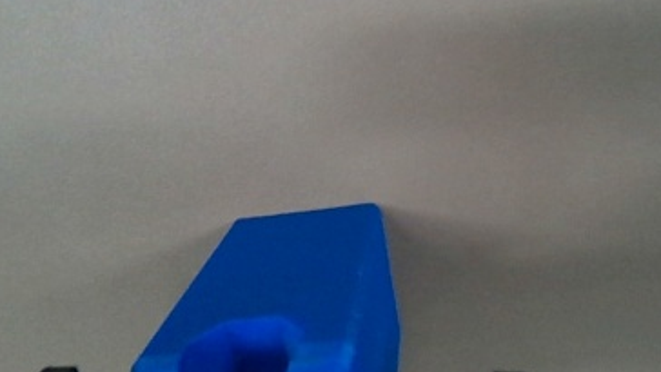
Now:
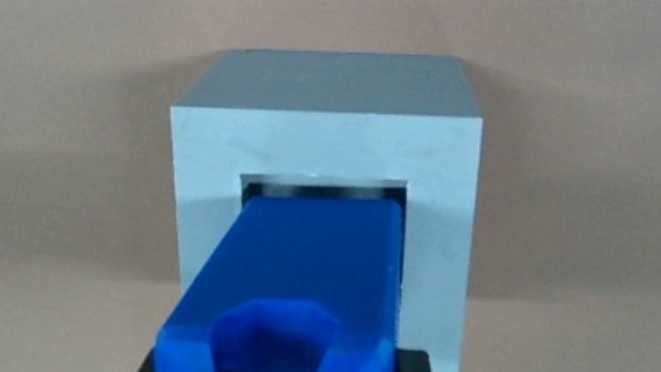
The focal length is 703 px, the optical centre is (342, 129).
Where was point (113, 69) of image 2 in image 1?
out of view
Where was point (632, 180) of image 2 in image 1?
out of view
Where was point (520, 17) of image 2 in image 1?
out of view
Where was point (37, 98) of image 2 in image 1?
out of view
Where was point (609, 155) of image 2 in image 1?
out of view
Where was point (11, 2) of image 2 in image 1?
out of view
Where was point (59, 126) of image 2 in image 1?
out of view
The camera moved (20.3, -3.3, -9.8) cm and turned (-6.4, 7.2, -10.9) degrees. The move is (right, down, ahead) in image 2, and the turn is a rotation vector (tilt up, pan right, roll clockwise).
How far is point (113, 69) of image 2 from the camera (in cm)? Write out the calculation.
Same point in image 1: out of view, so can't triangulate
Estimated depth ≈ 28.0 cm
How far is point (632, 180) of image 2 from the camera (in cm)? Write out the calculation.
Same point in image 1: out of view, so can't triangulate
Estimated depth ≈ 28.6 cm
